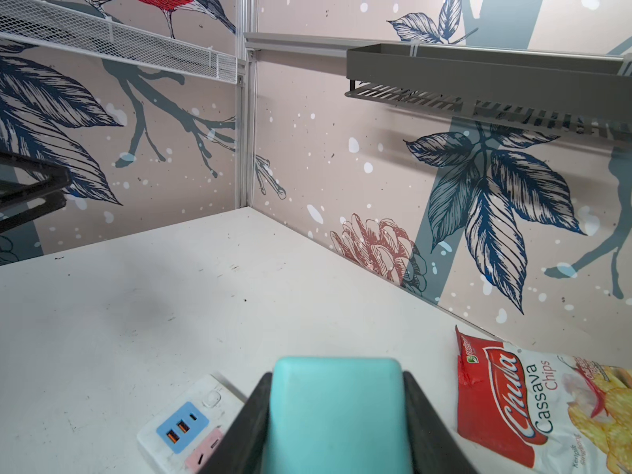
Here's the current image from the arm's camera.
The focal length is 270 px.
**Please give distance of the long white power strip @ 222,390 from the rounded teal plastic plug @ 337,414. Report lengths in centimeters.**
28.2 centimeters

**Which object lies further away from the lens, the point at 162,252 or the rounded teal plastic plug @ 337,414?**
The point at 162,252 lies farther out.

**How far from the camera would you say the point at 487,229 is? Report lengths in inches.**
The point at 487,229 sits about 18.8 inches away.

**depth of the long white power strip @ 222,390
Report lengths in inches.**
I'd estimate 12.1 inches.

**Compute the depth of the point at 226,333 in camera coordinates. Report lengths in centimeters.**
It's 41.1 centimeters away.

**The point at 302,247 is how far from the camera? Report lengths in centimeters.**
I'd estimate 66.0 centimeters.

